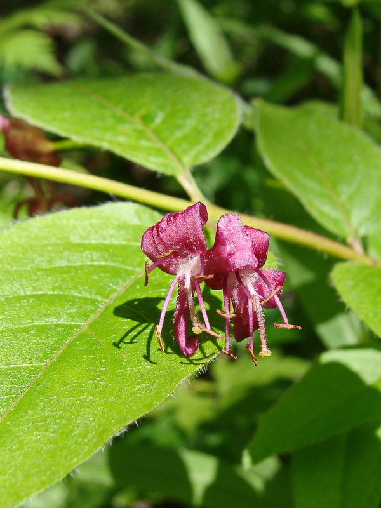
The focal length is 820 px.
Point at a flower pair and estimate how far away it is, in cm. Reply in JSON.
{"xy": [216, 273], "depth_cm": 10.3}
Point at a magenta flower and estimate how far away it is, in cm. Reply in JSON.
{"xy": [185, 266], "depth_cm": 10.6}
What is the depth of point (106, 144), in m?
0.138
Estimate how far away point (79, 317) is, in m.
0.108
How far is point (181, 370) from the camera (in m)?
0.099
